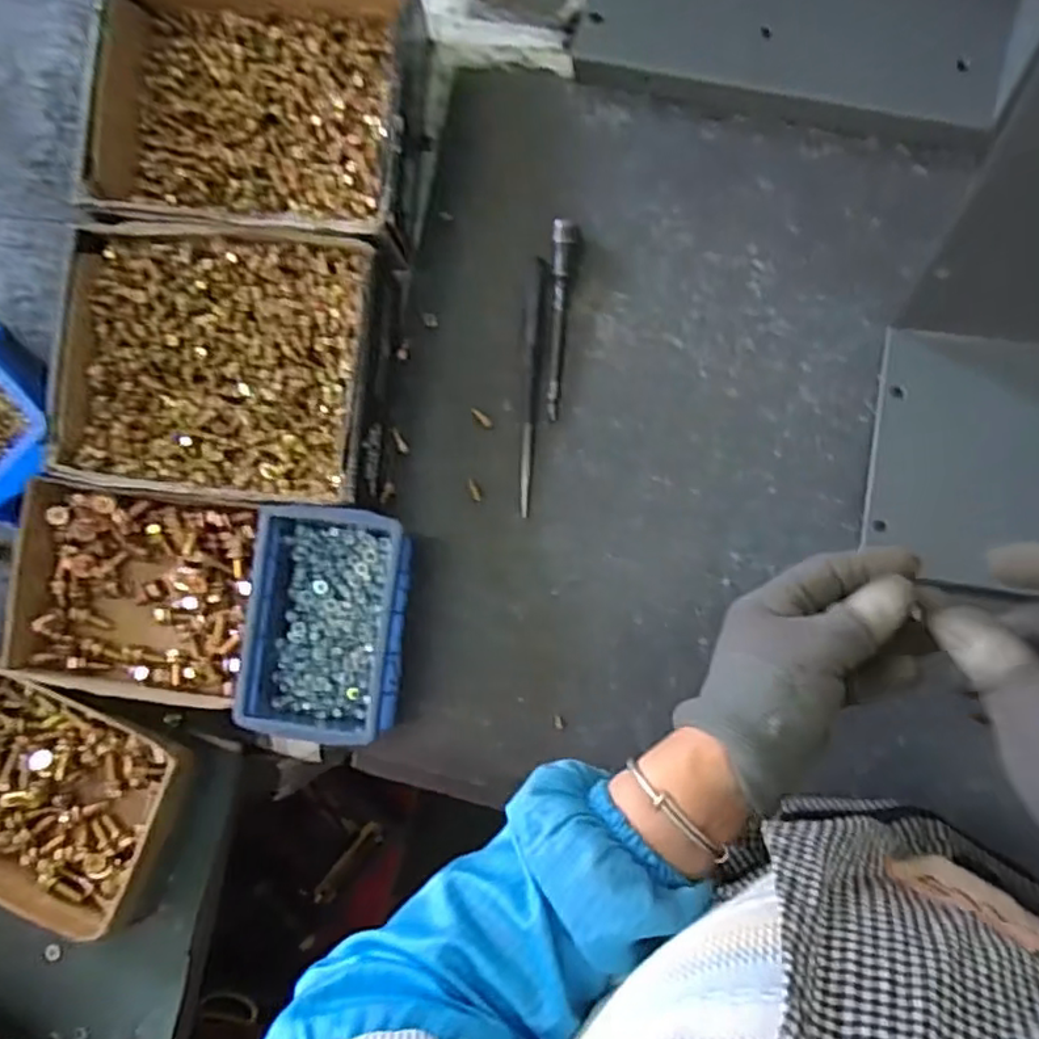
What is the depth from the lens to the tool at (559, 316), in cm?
52.3
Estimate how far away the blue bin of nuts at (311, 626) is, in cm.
51.1
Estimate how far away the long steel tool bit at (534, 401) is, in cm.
52.5
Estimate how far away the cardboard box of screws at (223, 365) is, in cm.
51.4
